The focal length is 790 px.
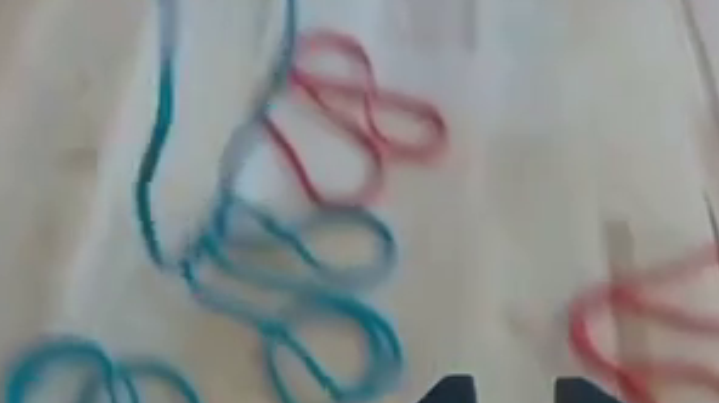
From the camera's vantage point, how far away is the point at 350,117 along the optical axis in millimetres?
306

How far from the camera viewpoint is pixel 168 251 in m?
0.265

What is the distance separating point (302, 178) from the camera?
0.941 ft

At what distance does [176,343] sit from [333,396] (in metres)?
0.051

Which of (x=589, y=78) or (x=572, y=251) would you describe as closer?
(x=572, y=251)

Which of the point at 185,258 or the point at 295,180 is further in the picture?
the point at 295,180

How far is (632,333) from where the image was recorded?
0.836ft

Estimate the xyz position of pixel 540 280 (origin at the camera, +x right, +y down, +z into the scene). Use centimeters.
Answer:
(6.2, 2.7, 26.6)

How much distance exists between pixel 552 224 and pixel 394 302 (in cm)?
6.7

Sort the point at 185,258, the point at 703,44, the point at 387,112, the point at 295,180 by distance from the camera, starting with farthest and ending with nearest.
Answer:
1. the point at 703,44
2. the point at 387,112
3. the point at 295,180
4. the point at 185,258

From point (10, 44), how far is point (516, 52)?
0.194 meters

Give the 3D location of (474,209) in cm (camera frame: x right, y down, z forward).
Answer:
(4.2, 0.3, 28.3)

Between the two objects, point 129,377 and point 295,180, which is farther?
point 295,180

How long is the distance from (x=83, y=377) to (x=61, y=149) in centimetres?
8.8

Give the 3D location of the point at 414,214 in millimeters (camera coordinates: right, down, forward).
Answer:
(20, 5, 280)

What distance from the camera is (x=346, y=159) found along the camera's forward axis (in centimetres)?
29.4

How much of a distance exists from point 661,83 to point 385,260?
15.1cm

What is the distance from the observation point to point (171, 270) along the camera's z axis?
261mm

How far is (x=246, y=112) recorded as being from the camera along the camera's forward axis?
304 millimetres

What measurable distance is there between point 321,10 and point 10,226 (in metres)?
0.148

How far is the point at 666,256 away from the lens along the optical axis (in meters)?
0.275

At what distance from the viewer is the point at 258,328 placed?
0.820 feet

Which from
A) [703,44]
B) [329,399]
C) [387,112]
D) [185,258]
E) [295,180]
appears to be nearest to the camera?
[329,399]
